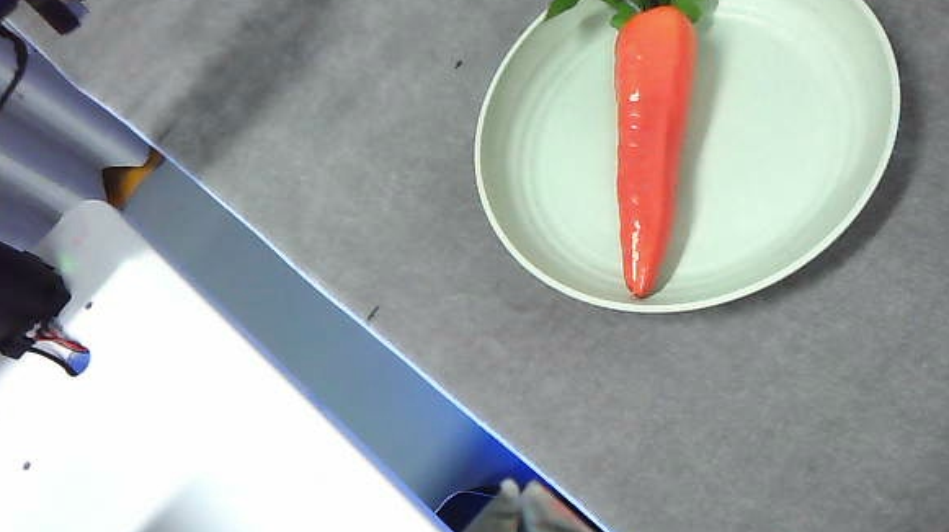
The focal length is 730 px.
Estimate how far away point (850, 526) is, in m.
0.30
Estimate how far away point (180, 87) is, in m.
0.50
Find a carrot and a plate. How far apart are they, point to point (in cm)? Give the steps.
Carrot: pixel (657, 7), depth ≈ 36.7 cm
Plate: pixel (797, 93), depth ≈ 35.9 cm
Offset across the image ≈ 8.1 cm
Depth offset = 36.7 − 35.9 = 0.8 cm
Distance = √(offset across the image² + depth offset²) = √(8.1² + 0.8²) = 8.1 cm
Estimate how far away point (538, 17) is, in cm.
42.5
